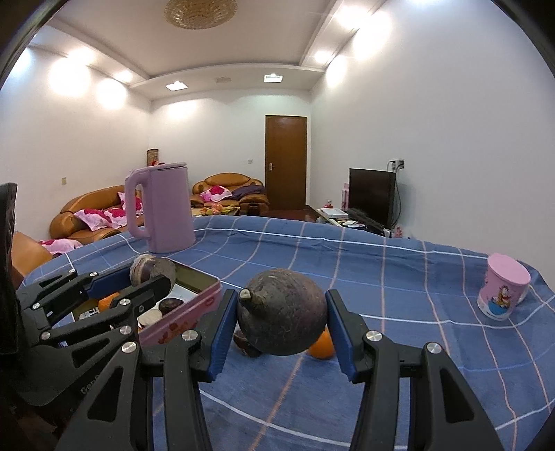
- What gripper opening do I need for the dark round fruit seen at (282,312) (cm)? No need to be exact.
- 4 cm
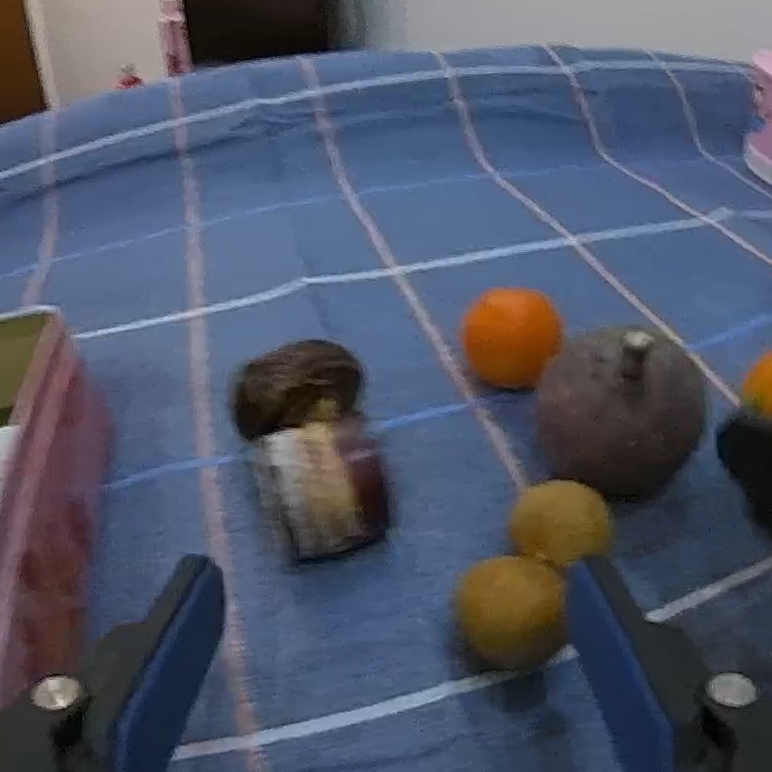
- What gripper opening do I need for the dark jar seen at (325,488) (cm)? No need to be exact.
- 3 cm
